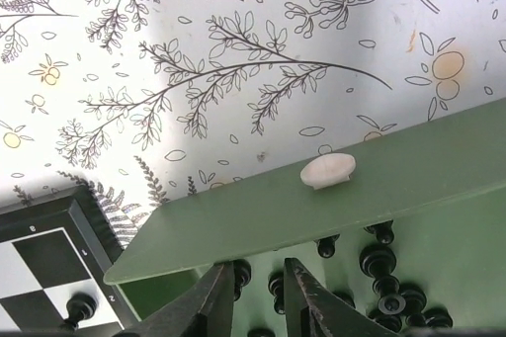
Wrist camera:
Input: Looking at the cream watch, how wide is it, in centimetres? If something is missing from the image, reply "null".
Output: null
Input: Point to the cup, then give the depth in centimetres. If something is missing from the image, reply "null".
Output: null
